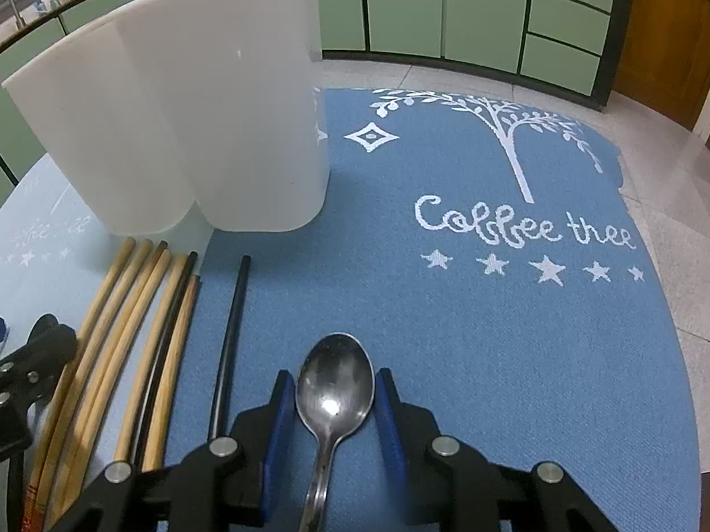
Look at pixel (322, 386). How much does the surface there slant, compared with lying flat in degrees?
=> 5
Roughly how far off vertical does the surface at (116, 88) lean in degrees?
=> 10
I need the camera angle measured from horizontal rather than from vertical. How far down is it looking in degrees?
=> 54
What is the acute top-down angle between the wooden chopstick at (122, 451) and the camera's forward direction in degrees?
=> 9
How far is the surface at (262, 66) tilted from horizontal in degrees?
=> 85
